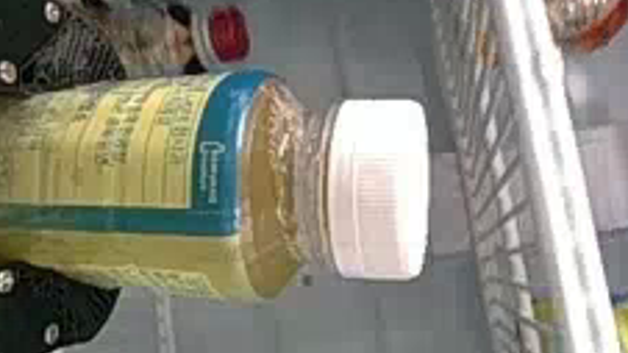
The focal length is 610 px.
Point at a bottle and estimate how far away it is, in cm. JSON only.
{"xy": [170, 184], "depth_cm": 12.7}
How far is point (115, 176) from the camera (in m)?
0.131
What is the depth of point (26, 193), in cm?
13.7
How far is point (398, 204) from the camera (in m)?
0.125
